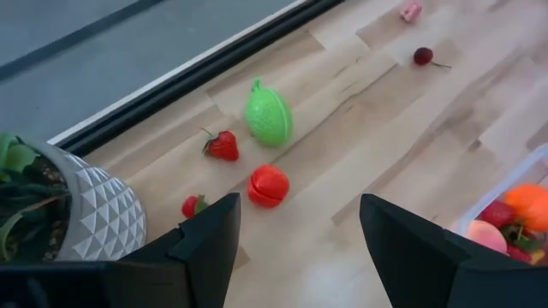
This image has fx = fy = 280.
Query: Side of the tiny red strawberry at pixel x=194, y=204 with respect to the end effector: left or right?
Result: left
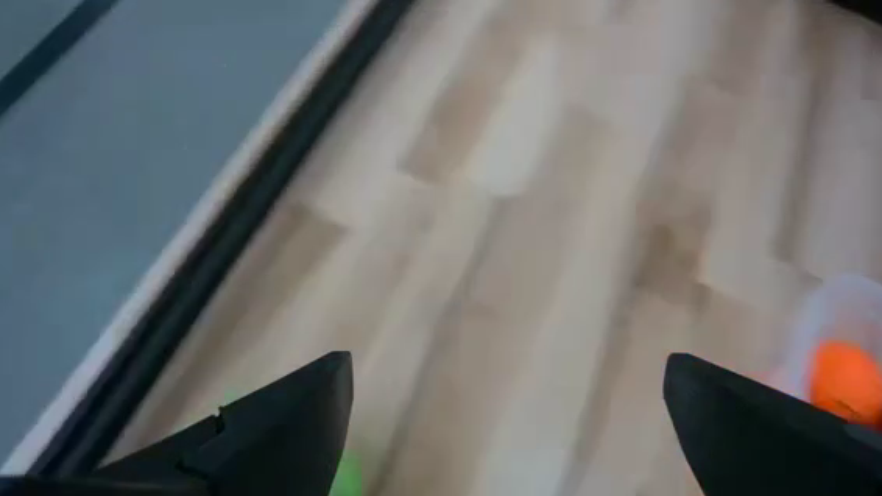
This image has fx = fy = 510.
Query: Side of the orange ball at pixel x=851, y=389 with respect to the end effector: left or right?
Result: right
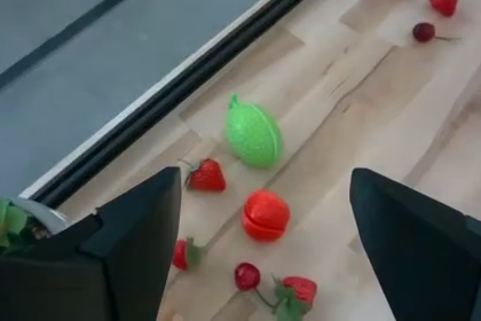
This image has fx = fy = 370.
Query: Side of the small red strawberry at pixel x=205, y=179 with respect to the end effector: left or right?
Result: left
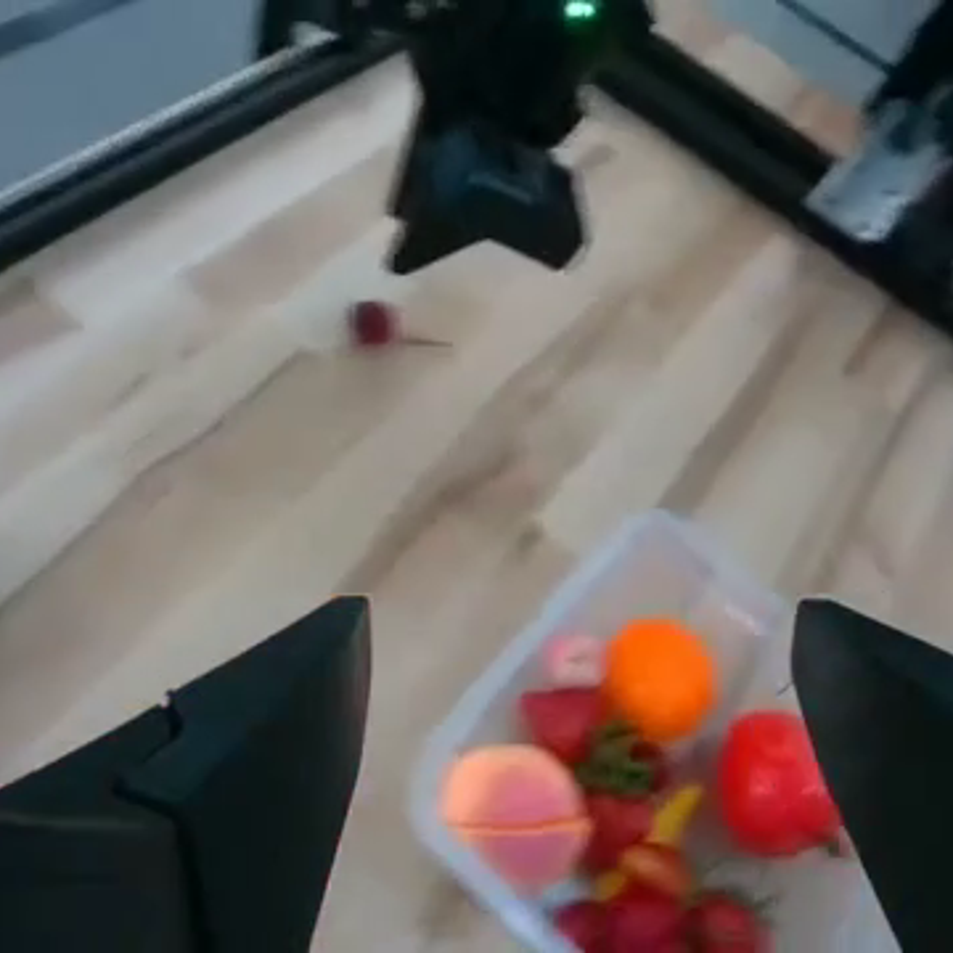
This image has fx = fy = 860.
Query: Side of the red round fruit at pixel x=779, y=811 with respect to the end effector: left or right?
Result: right
